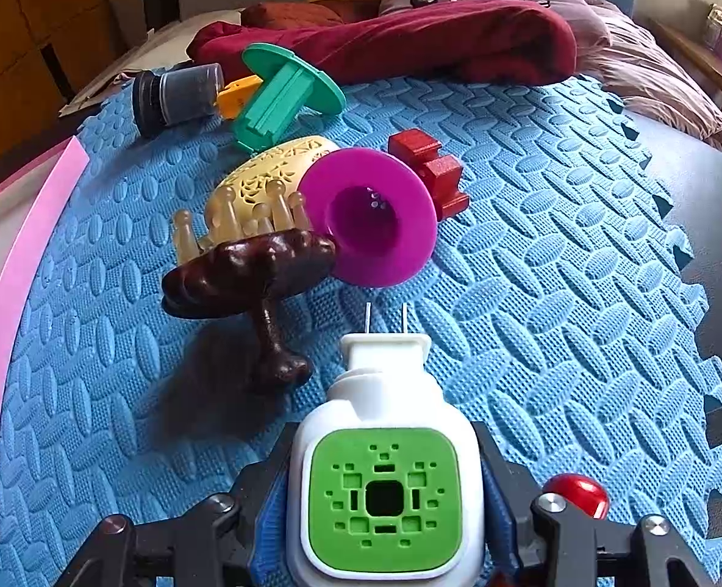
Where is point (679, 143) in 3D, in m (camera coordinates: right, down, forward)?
(0.311, -0.163, 0.249)

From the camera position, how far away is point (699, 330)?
0.133m

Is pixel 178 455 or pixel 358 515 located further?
pixel 178 455

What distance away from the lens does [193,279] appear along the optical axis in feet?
0.320

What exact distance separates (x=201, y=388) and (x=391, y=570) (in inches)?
4.07

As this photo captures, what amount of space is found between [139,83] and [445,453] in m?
0.295

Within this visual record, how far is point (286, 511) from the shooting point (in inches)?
3.16

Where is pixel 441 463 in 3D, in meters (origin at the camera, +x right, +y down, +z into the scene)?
(0.018, 0.039, 0.078)

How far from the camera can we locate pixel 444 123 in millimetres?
221

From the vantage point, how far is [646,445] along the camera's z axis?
0.109 meters

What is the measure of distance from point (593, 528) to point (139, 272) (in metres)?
0.215

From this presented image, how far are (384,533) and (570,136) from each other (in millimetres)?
262

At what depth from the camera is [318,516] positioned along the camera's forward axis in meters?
0.073

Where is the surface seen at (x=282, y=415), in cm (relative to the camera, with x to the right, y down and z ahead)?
(-2.9, 4.4, 12.9)

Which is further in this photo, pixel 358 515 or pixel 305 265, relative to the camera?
pixel 305 265

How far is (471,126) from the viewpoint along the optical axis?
0.720 feet

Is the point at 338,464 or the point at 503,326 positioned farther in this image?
the point at 503,326

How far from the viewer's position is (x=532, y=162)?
0.649 ft

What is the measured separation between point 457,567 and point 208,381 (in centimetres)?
11.4

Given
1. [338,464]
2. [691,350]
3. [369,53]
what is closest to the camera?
[338,464]

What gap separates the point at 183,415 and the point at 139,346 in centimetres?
4.3

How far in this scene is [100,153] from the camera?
0.856ft

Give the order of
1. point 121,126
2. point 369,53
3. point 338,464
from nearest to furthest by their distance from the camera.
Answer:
point 338,464, point 369,53, point 121,126
